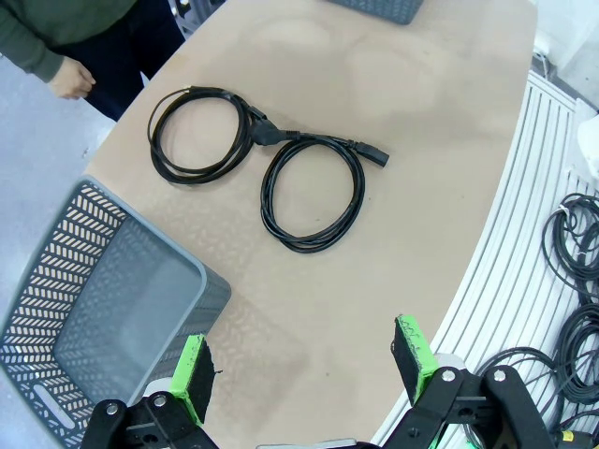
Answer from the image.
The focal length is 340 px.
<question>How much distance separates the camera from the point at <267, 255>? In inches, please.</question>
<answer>17.3 inches</answer>
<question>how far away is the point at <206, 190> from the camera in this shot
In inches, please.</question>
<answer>18.4 inches</answer>
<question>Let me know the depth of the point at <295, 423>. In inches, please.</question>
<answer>15.1 inches</answer>
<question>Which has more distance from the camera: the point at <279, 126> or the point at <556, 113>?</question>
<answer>the point at <556, 113></answer>
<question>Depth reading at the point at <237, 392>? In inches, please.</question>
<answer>15.7 inches</answer>
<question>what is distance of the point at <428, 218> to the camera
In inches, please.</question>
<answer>17.1 inches</answer>
